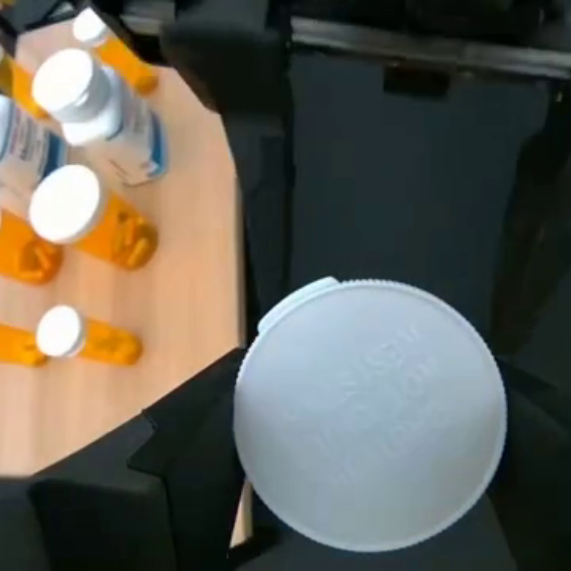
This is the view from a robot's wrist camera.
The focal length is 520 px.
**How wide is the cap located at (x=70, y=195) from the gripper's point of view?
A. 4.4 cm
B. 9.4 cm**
A. 4.4 cm

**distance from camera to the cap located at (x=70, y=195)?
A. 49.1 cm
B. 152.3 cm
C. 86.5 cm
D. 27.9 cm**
D. 27.9 cm

